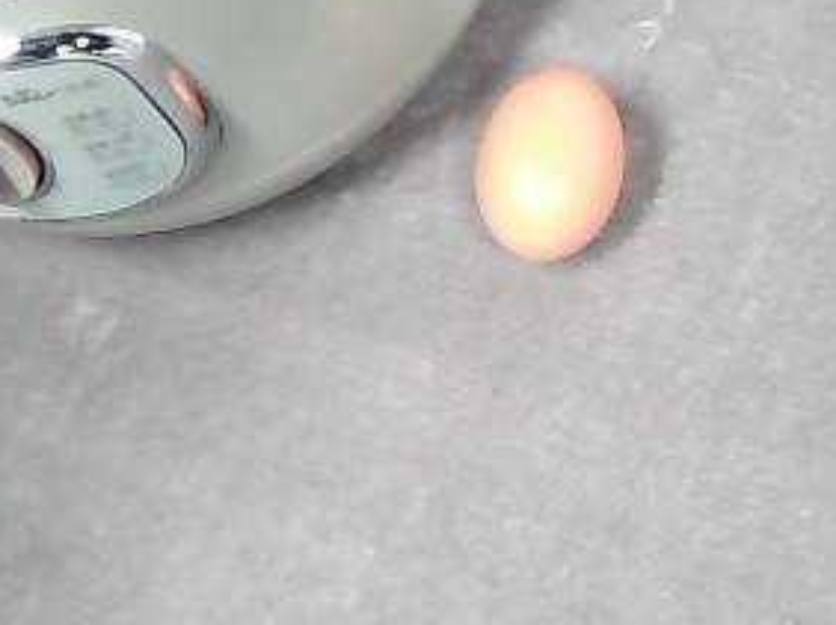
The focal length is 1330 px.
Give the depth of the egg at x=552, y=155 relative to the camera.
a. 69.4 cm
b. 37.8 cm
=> b
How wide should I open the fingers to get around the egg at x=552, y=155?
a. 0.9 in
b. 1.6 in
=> b
